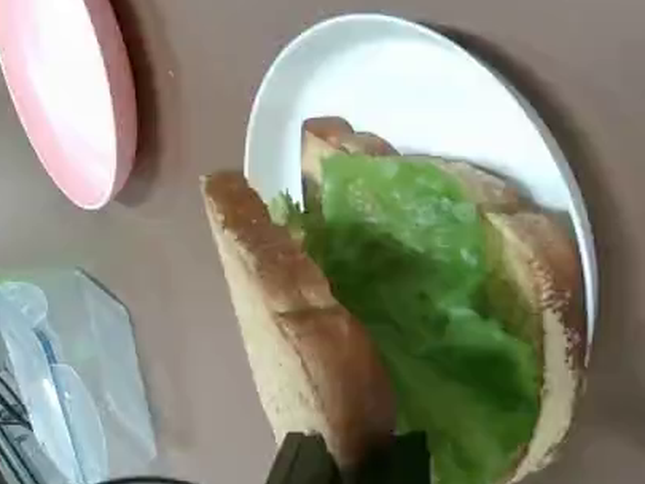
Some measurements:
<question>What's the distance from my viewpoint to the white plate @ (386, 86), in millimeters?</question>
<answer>Approximately 236 millimeters.</answer>
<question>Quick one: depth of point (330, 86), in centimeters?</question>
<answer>Roughly 25.9 centimeters.</answer>
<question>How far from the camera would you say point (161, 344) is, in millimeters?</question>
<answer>It's roughly 534 millimeters from the lens.</answer>
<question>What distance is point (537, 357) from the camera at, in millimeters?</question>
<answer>171 millimeters.</answer>
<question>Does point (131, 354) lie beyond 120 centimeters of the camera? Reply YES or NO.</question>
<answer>NO</answer>
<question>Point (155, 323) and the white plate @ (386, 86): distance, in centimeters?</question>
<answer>That's roughly 35.7 centimeters.</answer>
